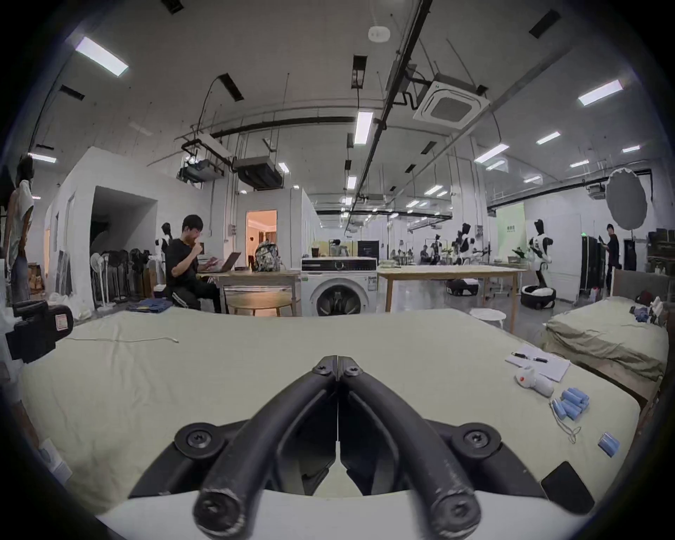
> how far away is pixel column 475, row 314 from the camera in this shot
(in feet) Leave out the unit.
4.2
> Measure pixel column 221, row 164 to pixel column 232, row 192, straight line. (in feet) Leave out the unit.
3.4
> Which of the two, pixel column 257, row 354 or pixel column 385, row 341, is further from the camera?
pixel column 385, row 341
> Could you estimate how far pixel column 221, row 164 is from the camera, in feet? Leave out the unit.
16.9
